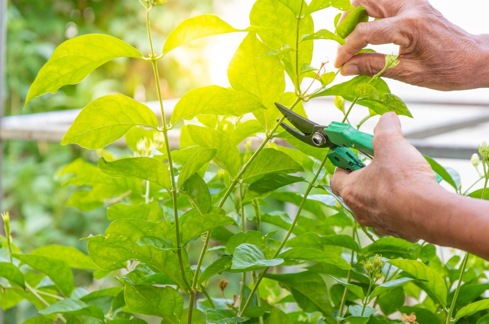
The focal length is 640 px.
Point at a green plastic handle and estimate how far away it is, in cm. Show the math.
Location: (347, 142)
Endpoints: (324, 131), (439, 182)
Size in the image = √((439 − 324)² + (182 − 131)²) = 126 px
Physical size ≈ 12.7 cm
Distance from the camera = focal length × physical size / size in the image = 640 × 12.7 / 126 = 64.5 cm
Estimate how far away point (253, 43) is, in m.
0.67
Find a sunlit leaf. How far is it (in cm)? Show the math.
Location: (78, 61)
Endpoints: (29, 88), (121, 40)
Size in the image = √((121 − 29)² + (88 − 40)²) = 104 px
Physical size ≈ 9.7 cm
Distance from the camera = focal length × physical size / size in the image = 640 × 9.7 / 104 = 59.7 cm
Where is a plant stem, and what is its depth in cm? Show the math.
Location: (168, 153)
Endpoints: (146, 12), (190, 312)
Size in the image = √((190 − 146)² + (312 − 12)²) = 303 px
Physical size ≈ 29.9 cm
Distance from the camera = focal length × physical size / size in the image = 640 × 29.9 / 303 = 63.2 cm
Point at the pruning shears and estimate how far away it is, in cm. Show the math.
Location: (332, 139)
Endpoints: (275, 104), (439, 180)
Size in the image = √((439 − 275)² + (180 − 104)²) = 181 px
Physical size ≈ 18.7 cm
Distance from the camera = focal length × physical size / size in the image = 640 × 18.7 / 181 = 66.1 cm
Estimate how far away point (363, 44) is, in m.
0.68
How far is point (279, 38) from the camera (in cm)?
66.3
